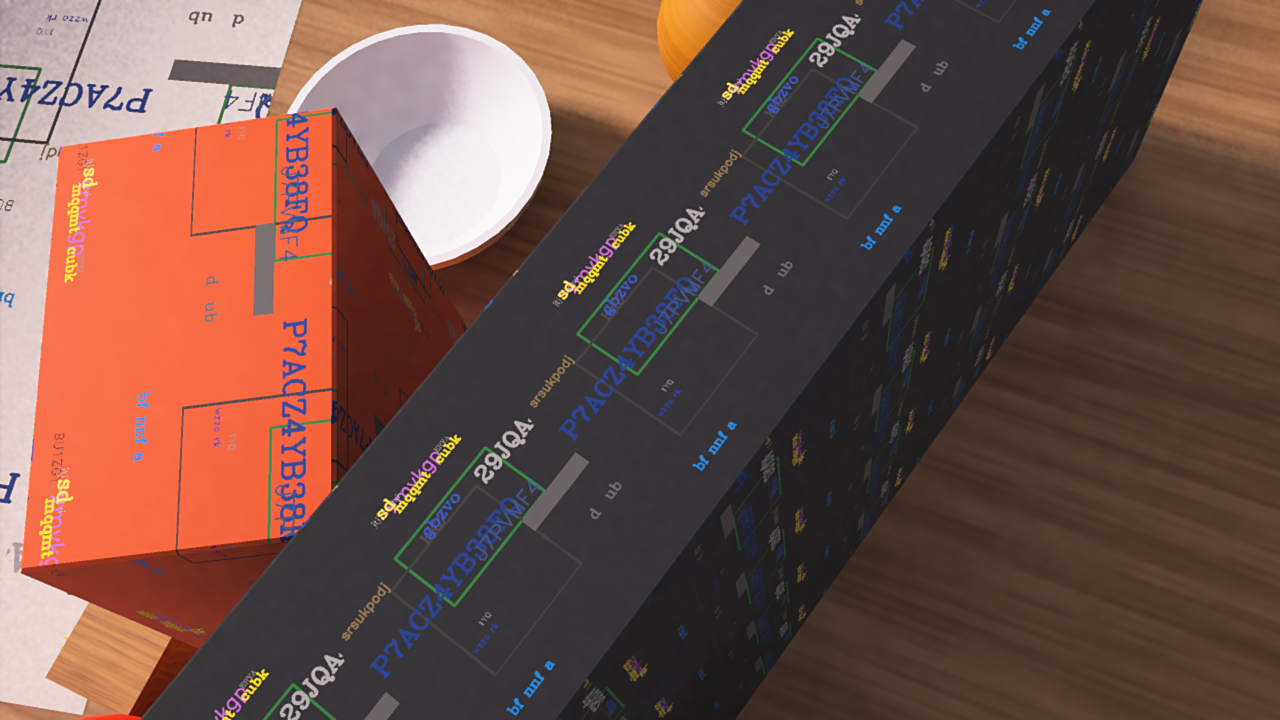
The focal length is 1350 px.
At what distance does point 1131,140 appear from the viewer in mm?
415

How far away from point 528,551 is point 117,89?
1.199 feet

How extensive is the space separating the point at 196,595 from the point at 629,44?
10.98 inches

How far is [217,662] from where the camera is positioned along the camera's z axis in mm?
224

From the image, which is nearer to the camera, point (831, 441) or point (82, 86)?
point (831, 441)

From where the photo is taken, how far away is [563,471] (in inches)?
9.04

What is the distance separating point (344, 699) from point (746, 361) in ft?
0.29

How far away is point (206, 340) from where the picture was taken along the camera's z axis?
0.28 metres

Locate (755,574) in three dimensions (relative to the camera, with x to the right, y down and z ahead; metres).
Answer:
(0.025, 0.046, 0.288)

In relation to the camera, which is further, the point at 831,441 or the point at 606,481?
the point at 831,441

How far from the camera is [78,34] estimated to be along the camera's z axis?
52.5 cm

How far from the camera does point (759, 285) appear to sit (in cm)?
23.9

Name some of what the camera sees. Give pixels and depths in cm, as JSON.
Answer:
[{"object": "bowl", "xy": [442, 130], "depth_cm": 48.4}]

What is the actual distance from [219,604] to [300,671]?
0.08 meters

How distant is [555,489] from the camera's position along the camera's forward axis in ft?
0.75

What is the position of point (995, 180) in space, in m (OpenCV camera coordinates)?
(0.070, -0.035, 0.265)

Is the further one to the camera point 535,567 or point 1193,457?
point 1193,457

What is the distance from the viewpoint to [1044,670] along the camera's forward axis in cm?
39.4
